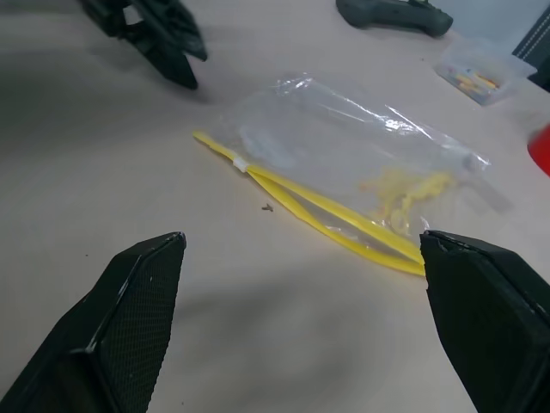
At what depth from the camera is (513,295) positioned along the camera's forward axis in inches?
2.45

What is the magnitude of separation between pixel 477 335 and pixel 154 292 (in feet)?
0.230

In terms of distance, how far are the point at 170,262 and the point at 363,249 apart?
162mm

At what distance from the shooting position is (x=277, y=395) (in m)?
0.148

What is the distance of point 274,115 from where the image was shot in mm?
290

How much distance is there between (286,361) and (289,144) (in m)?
0.167

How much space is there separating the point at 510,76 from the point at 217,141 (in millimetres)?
478

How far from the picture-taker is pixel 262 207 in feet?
0.752

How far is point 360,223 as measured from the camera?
0.240 meters

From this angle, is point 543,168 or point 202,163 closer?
point 202,163

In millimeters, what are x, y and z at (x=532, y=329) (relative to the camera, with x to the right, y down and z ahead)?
(44, 21, 56)

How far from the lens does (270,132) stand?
0.276 meters

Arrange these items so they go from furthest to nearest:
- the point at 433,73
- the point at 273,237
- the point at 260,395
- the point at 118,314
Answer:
the point at 433,73, the point at 273,237, the point at 260,395, the point at 118,314

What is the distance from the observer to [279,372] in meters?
0.156

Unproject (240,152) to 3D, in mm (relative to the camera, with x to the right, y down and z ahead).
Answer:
(-23, -41, 252)

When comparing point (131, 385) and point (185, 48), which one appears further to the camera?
point (185, 48)

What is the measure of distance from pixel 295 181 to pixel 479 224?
6.30 inches

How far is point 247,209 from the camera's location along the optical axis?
224mm

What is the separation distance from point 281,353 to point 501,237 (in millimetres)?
222

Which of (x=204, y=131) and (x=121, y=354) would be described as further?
(x=204, y=131)

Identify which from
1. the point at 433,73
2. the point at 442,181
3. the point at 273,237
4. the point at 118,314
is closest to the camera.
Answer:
the point at 118,314

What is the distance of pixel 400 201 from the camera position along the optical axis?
0.265 meters

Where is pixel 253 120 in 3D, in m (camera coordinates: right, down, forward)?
(-0.014, -0.072, 0.279)
